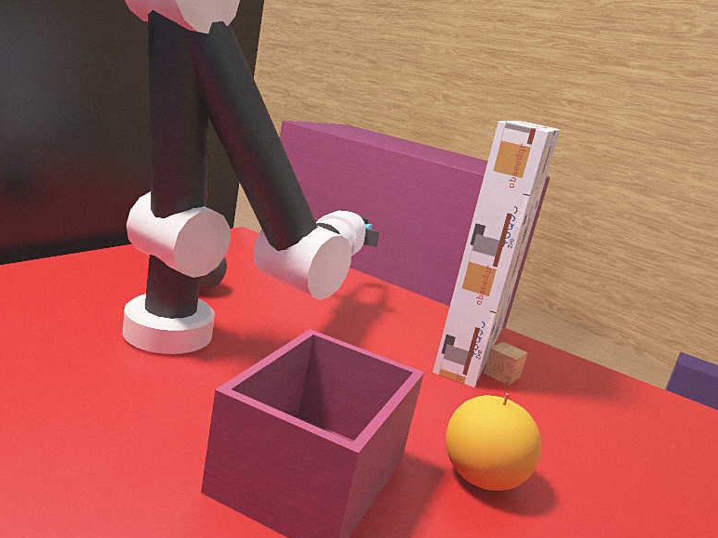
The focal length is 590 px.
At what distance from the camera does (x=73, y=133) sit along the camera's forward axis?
2.657 ft

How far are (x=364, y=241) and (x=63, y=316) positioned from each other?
0.375 metres

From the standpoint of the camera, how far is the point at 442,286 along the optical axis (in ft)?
6.131

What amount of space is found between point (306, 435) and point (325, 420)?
155 mm

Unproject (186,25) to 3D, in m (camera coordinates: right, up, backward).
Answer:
(-0.148, 0.209, -0.510)

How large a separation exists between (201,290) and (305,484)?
435 mm

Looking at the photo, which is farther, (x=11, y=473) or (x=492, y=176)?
(x=492, y=176)

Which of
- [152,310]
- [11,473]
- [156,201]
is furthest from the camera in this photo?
[152,310]

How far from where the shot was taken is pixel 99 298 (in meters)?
0.715

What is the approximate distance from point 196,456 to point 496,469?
24.1 centimetres

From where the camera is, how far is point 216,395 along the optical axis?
0.415m

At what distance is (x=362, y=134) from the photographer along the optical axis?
2.165 meters

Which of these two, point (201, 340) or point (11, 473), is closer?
point (11, 473)

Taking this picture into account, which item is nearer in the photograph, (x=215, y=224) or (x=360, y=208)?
(x=215, y=224)

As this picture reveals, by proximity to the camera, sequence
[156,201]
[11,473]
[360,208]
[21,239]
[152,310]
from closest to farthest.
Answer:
[11,473], [156,201], [152,310], [21,239], [360,208]

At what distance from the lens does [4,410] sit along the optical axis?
0.487 meters

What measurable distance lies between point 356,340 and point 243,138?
0.301 m

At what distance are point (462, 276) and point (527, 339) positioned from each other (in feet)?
0.843

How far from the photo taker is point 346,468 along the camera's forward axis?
15.12 inches

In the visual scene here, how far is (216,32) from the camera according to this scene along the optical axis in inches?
20.65

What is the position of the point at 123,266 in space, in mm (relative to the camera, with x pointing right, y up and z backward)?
(-326, 4, -825)

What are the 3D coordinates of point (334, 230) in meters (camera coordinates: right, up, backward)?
(-0.028, 0.044, -0.689)

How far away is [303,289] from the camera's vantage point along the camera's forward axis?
2.009 ft
